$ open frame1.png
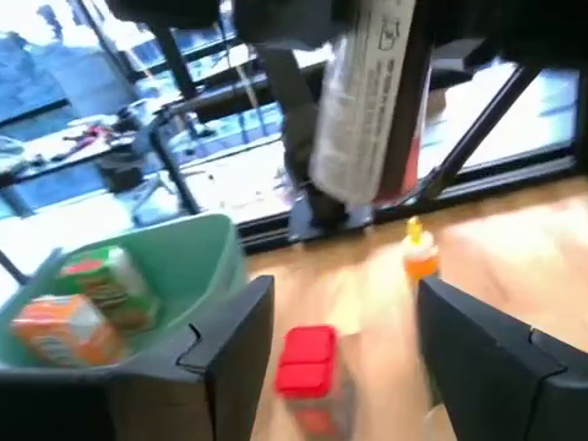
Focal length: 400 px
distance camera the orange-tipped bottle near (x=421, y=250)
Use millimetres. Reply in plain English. The orange-tipped bottle near (x=421, y=250) sits 369 mm from the camera.
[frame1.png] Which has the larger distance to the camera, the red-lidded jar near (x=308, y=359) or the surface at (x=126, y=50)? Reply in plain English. Of the red-lidded jar near (x=308, y=359) and the surface at (x=126, y=50), the one farther from the camera is the surface at (x=126, y=50).
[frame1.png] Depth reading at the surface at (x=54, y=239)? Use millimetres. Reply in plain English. The surface at (x=54, y=239) lies at roughly 3207 mm from the camera.
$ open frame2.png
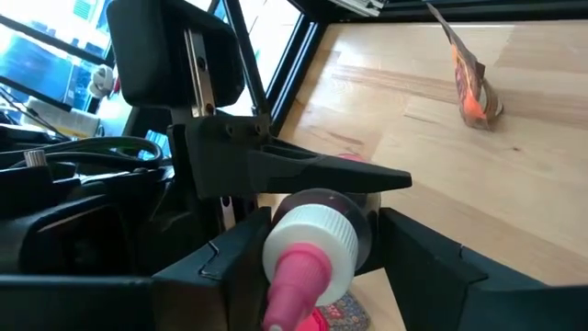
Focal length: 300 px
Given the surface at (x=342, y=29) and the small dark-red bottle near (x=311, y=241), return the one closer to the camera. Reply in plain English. The nearer to the camera, of the surface at (x=342, y=29) and the small dark-red bottle near (x=311, y=241), is the small dark-red bottle near (x=311, y=241).
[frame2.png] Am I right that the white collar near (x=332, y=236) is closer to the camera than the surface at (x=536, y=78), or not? Yes
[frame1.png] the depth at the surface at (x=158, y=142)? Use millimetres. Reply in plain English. The picture puts the surface at (x=158, y=142) at a depth of 2096 mm.
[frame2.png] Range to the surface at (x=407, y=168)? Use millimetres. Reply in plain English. Along the camera's viewing axis, the surface at (x=407, y=168) is 345 mm out.
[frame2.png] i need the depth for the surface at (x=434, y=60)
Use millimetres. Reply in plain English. Seen from the camera, the surface at (x=434, y=60) lies at a depth of 355 mm.
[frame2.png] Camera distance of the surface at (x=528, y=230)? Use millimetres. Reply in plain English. The distance from the camera to the surface at (x=528, y=230) is 250 mm.
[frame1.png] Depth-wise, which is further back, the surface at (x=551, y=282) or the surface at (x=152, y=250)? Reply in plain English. Between the surface at (x=551, y=282) and the surface at (x=152, y=250), the more distant from the lens is the surface at (x=152, y=250).
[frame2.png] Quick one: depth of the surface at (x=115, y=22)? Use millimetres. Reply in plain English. The scene depth at the surface at (x=115, y=22) is 105 mm.
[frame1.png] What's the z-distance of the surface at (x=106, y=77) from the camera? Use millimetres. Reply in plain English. Relative to the camera, the surface at (x=106, y=77) sits at a depth of 2851 mm.
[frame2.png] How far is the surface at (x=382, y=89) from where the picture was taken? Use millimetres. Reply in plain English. Looking through the camera, the surface at (x=382, y=89) is about 400 mm away.
